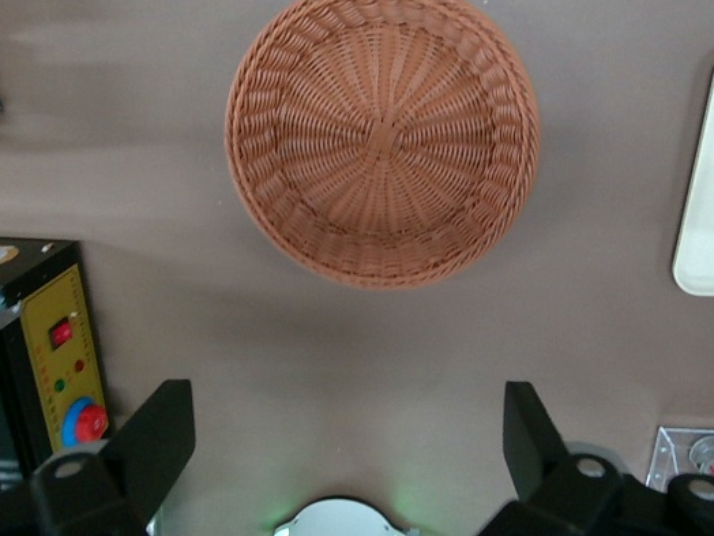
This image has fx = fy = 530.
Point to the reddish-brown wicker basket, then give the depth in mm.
column 384, row 130, 530 mm
